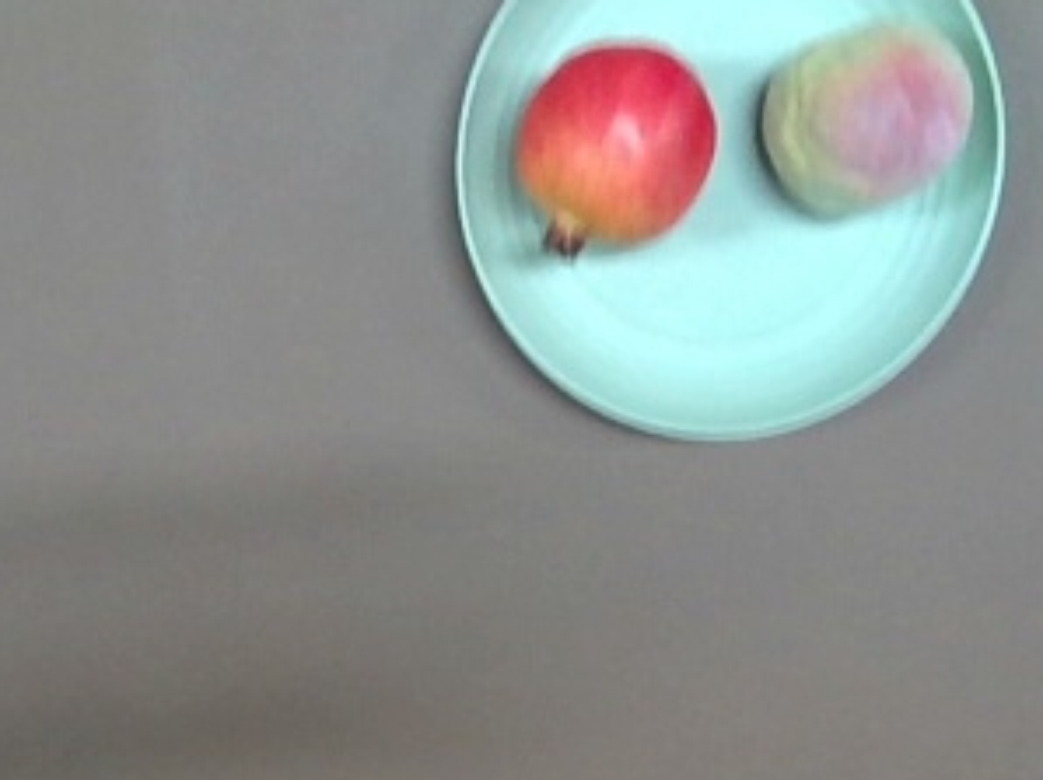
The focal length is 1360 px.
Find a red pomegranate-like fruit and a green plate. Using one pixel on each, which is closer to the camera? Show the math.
Red pomegranate-like fruit: pixel (617, 134), depth ≈ 50.0 cm
Green plate: pixel (764, 316), depth ≈ 59.0 cm
Comparison: 50.0 < 59.0
Closer to the camera: red pomegranate-like fruit
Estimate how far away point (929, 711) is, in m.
0.637
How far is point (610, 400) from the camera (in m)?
0.583
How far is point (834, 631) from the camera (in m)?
0.629
